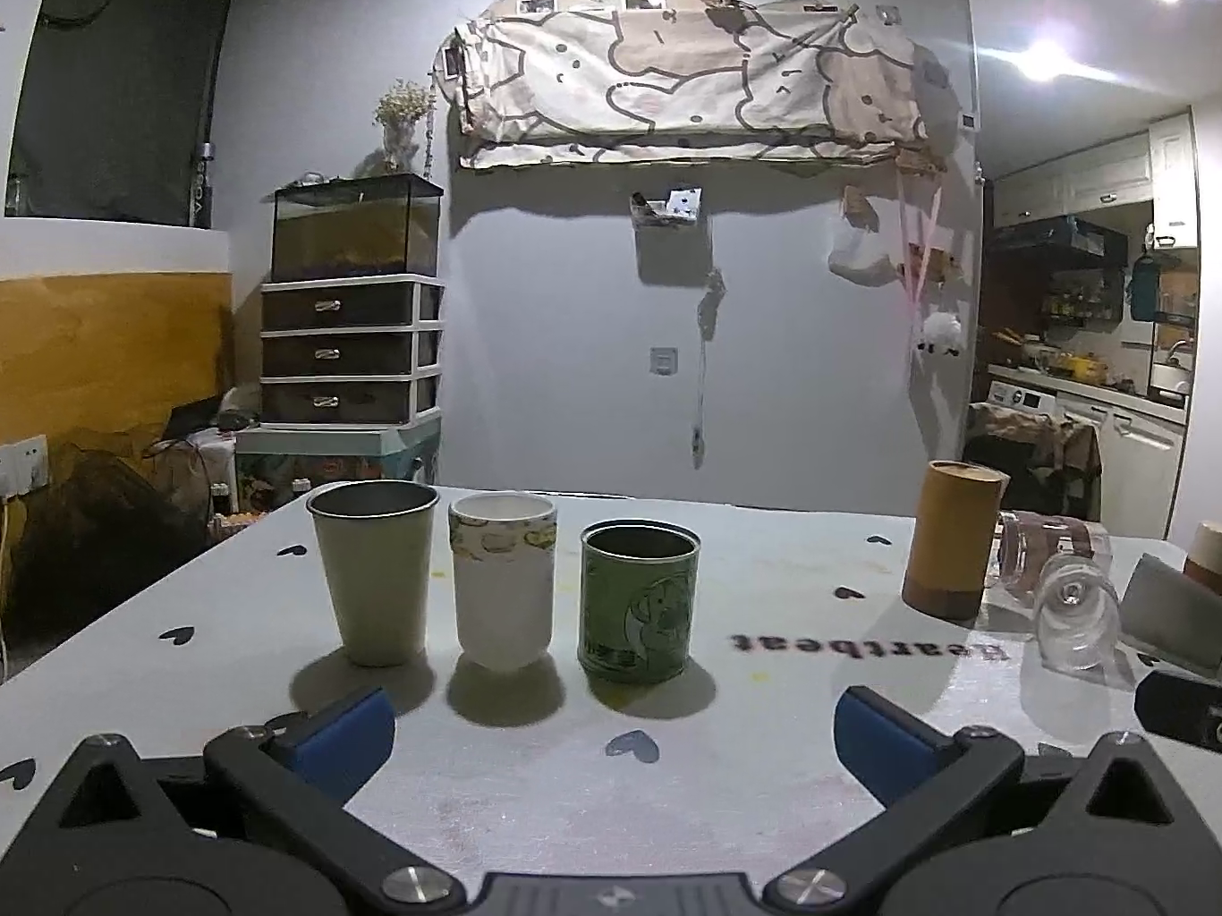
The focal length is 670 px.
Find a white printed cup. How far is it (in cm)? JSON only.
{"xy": [502, 581], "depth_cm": 38.3}
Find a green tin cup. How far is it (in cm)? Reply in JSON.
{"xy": [639, 601], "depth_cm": 38.8}
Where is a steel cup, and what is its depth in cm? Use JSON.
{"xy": [1179, 610], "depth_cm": 41.4}
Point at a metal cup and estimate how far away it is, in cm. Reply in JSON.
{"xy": [372, 572], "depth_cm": 37.7}
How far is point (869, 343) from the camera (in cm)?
126.4
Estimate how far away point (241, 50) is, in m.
1.118
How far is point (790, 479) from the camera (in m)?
1.366
